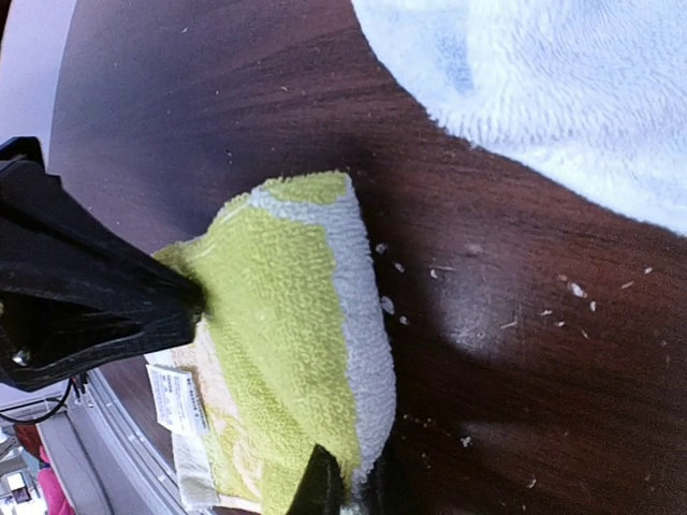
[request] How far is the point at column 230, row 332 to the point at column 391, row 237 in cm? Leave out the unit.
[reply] 5.2
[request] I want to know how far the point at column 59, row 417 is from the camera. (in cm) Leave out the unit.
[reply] 54.5
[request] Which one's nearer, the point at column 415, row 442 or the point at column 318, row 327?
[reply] point at column 318, row 327
